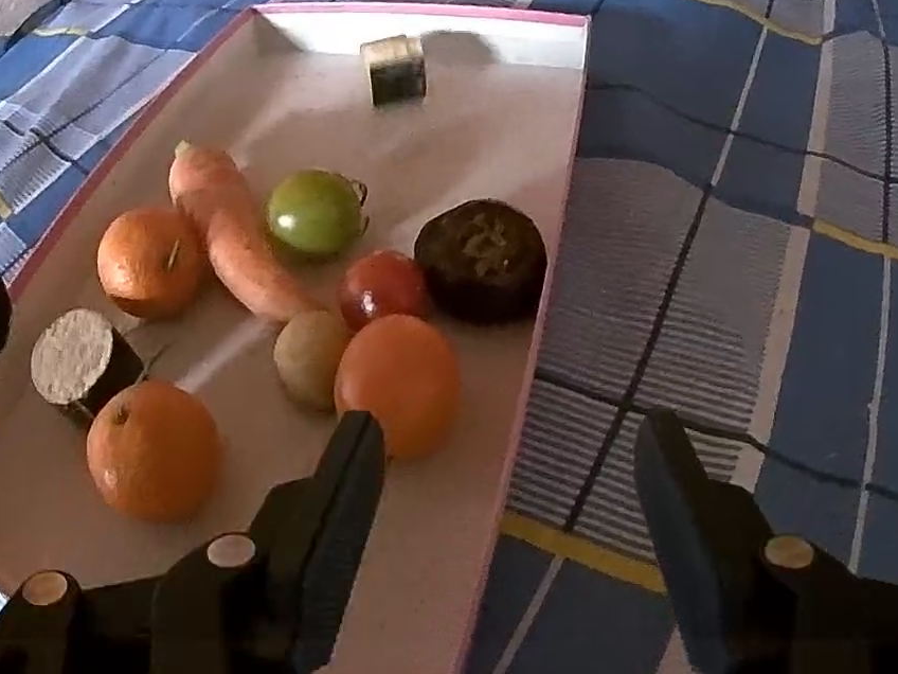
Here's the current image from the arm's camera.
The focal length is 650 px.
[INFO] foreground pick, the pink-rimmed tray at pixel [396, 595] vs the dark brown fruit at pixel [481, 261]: pink-rimmed tray
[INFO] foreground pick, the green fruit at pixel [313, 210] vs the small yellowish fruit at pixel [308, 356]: small yellowish fruit
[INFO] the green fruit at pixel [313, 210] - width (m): 0.034
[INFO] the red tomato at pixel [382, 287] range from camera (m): 0.192
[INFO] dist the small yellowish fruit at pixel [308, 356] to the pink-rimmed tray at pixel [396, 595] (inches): 2.8
